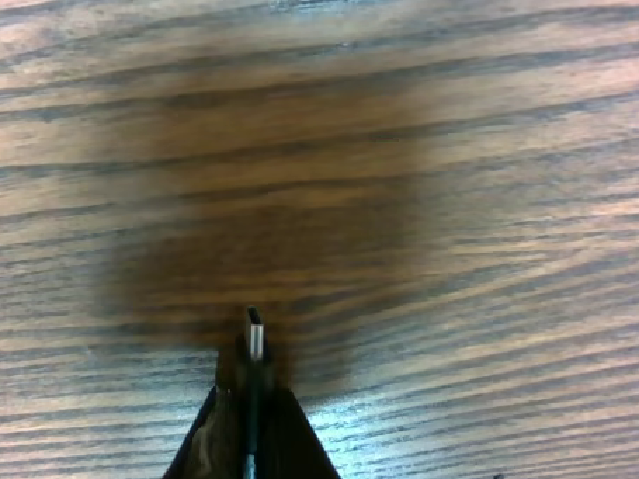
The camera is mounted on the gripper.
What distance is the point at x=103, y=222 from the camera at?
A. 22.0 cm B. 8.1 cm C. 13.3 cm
B. 8.1 cm
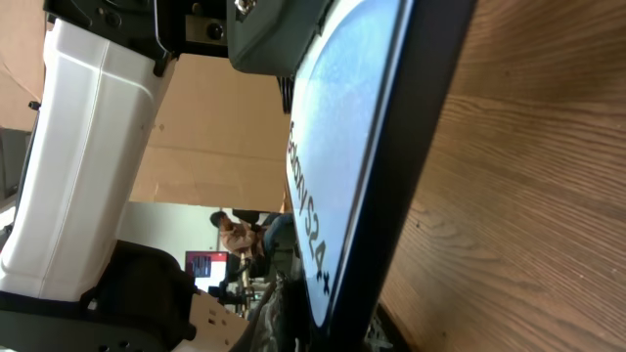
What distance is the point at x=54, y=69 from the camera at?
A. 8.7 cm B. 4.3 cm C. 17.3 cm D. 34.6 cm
C. 17.3 cm
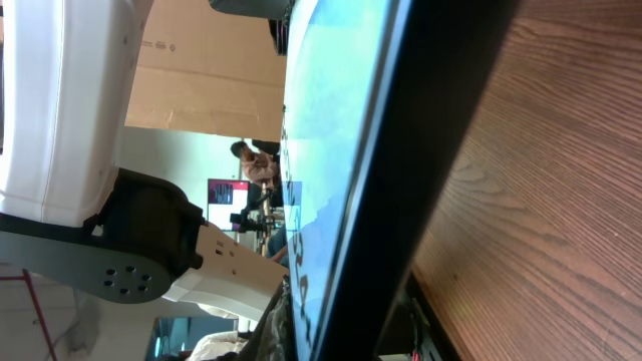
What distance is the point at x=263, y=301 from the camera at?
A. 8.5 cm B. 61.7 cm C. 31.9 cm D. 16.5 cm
C. 31.9 cm
